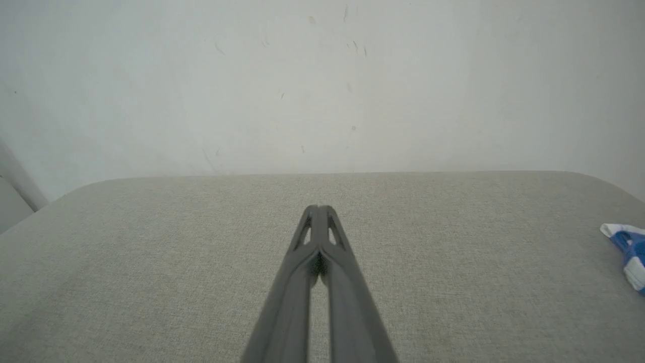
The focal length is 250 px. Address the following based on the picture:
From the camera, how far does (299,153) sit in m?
0.61

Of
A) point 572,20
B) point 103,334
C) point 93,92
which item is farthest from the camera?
point 93,92

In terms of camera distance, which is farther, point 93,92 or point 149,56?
point 93,92

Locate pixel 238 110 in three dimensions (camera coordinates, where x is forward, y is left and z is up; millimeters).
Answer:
(576, 191, 164)

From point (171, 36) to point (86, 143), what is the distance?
1.480 ft

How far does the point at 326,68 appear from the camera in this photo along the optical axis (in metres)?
0.50

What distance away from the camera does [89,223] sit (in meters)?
0.38

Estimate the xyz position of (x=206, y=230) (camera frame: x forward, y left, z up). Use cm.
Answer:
(32.5, 14.9, -6.5)

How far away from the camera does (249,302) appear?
0.23 metres

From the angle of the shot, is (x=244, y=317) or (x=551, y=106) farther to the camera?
(x=551, y=106)

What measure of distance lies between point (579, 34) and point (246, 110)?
65.2cm

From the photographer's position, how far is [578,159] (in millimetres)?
521

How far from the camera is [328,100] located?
53.4cm

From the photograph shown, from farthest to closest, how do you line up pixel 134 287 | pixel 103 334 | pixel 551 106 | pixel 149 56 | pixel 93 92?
pixel 93 92, pixel 149 56, pixel 551 106, pixel 134 287, pixel 103 334

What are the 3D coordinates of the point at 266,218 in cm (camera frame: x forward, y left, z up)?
(33.9, 7.3, -5.0)

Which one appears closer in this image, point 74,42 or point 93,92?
point 74,42

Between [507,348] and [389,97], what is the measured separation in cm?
44.8

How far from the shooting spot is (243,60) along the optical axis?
513 mm

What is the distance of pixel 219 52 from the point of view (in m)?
0.51

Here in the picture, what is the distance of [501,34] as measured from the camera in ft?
1.39

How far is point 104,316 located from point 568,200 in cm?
57.7

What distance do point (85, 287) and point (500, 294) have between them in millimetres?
421

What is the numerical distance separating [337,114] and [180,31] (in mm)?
366
